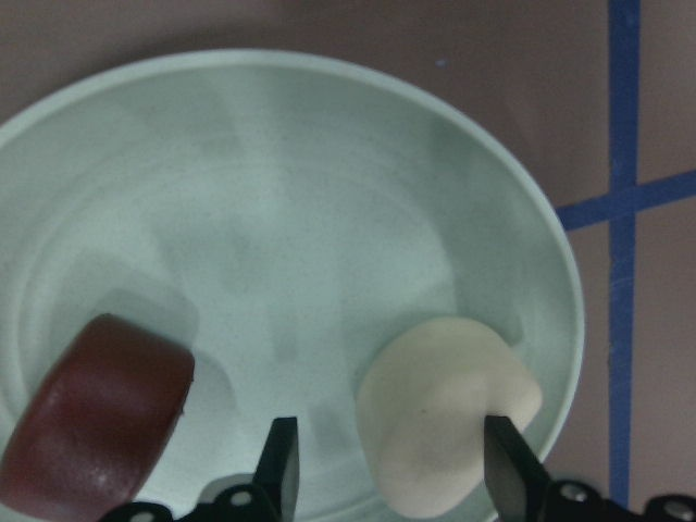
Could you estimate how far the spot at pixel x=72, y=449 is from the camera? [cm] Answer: 12.9
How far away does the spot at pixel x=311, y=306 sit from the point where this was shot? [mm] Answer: 164
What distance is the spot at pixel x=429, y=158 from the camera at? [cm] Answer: 14.0
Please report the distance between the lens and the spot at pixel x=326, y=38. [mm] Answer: 136
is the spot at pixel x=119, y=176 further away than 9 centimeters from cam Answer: Yes.
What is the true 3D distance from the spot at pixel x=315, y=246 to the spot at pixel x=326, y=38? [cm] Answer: 5.9
